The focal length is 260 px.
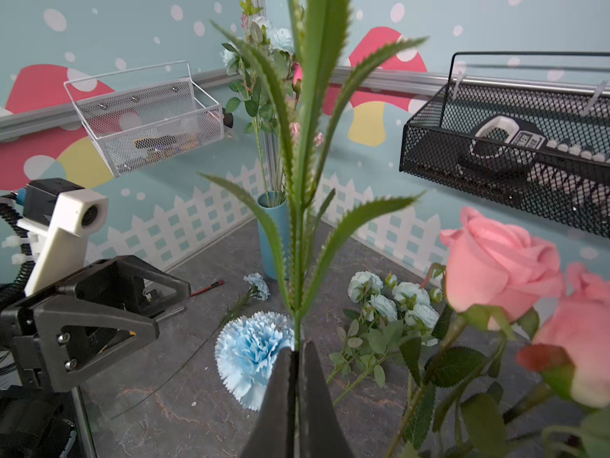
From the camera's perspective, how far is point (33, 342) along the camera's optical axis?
0.177m

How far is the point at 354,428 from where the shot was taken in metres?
0.459

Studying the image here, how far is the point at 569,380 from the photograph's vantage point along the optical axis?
0.399ft

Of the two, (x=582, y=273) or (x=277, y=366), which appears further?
(x=582, y=273)

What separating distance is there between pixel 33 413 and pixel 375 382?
1.823 feet

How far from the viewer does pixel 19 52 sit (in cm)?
41.0

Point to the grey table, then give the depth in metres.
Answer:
[189,413], 0.468 metres

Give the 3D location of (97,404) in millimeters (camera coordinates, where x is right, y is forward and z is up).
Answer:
(-399, 477, -313)

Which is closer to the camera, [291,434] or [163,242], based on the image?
[291,434]

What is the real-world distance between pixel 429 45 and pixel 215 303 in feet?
2.264

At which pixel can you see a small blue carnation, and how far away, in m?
[257,283], 0.628 m

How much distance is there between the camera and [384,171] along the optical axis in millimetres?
674

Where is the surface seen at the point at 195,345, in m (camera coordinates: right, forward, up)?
(-0.243, 0.560, -0.239)

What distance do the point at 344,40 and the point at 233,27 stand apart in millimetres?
787

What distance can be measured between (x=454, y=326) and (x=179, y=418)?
1.671ft

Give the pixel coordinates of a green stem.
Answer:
[300,206]

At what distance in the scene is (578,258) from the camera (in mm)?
491

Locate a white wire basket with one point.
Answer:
(146, 115)

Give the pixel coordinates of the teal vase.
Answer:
[266,248]

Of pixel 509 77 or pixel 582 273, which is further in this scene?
pixel 509 77

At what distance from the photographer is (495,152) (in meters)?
0.362

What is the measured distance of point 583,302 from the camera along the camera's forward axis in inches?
4.88

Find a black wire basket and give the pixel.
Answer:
(534,158)
